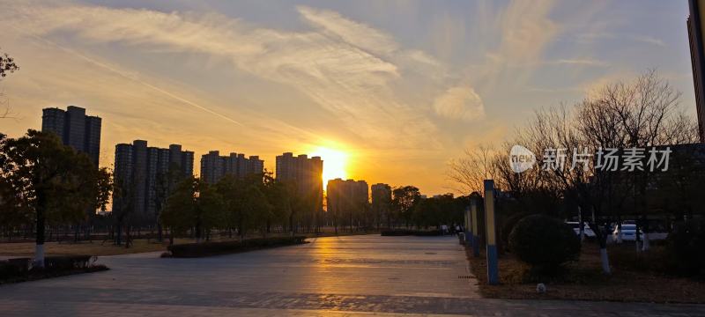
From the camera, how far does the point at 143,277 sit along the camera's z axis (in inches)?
571

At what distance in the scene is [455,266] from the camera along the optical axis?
18188 millimetres

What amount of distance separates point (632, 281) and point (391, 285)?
596cm

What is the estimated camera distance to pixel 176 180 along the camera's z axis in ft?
135

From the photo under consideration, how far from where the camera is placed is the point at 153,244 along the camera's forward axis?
3800 cm

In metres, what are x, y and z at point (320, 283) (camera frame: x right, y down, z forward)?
(-0.85, 3.31, 13.17)

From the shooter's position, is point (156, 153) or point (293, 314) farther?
point (156, 153)

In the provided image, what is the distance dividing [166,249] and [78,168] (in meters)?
15.7

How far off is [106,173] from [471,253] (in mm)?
16590

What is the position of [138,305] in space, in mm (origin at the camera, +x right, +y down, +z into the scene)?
(-4196, 2881, 9820)

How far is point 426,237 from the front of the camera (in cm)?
5316

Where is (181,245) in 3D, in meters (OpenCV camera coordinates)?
(-8.17, 4.14, 23.83)

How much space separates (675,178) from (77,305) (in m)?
22.4

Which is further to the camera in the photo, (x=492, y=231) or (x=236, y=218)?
(x=236, y=218)

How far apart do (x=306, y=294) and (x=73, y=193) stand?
9.19 meters

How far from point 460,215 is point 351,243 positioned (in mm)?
32927

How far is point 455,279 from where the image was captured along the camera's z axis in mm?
14055

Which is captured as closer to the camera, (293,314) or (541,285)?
(293,314)

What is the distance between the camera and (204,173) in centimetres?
7381

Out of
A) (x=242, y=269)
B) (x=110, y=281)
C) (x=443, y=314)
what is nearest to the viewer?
(x=443, y=314)

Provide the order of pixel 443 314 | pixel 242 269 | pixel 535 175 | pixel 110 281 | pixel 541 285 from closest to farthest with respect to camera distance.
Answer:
pixel 443 314, pixel 541 285, pixel 110 281, pixel 242 269, pixel 535 175

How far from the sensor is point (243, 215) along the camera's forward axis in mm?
33312

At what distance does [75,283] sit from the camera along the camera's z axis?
13.1 meters
